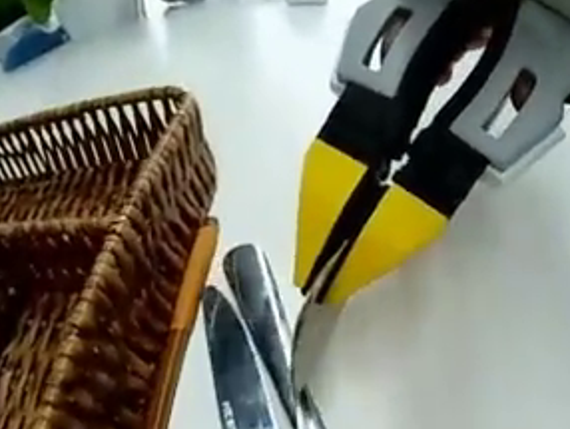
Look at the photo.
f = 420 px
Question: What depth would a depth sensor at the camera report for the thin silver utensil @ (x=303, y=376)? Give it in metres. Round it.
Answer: around 0.14 m

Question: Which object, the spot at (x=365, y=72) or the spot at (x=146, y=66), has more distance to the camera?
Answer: the spot at (x=146, y=66)

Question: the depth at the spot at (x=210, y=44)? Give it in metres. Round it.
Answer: around 0.40 m

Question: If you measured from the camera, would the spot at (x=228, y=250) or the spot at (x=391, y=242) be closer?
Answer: the spot at (x=391, y=242)

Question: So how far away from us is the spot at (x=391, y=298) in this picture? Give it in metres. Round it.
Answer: around 0.16 m

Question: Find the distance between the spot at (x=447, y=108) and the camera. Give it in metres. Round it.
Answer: around 0.12 m

